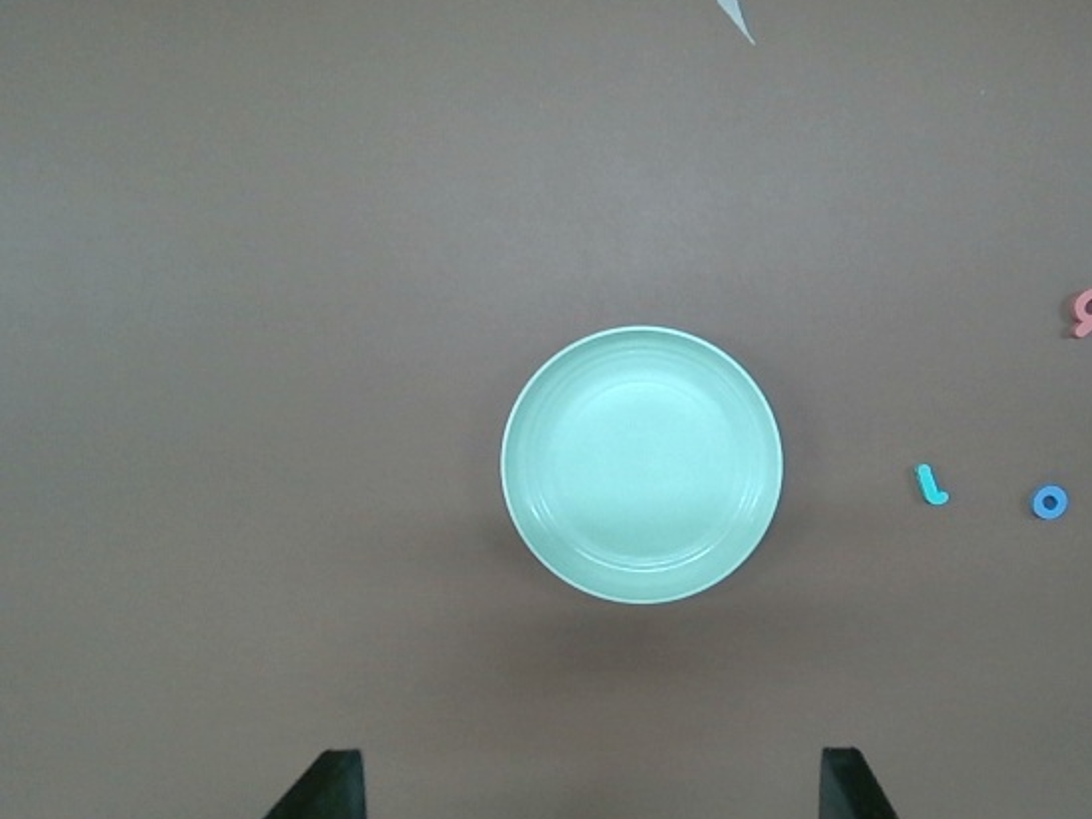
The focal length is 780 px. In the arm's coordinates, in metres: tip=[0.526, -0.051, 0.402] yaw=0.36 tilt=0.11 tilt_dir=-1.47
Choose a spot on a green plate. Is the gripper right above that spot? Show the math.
Green plate: at (640, 455)
Where the gripper would land: (645, 450)
Offset right in the picture: about -0.003 m
Offset up in the picture: about -0.003 m
Picture right, in the arm's axes = (cos(yaw), sin(yaw)) = (cos(0.36), sin(0.36)) = (0.936, 0.352)
Picture up, in the arm's axes = (-sin(yaw), cos(yaw)) = (-0.352, 0.936)
Move = offset right * picture right + offset up * picture up = -0.003 * (0.936, 0.352) + (-0.003) * (-0.352, 0.936) = (-0.002, -0.004) m
New position = tip + move = (0.526, -0.051) + (-0.002, -0.004) = (0.524, -0.055) m
Length of the move = sqrt((-0.002)^2 + (-0.004)^2) = 0.004 m
Lined up (within 0.02 m)? 0.004 < 0.02, so yes
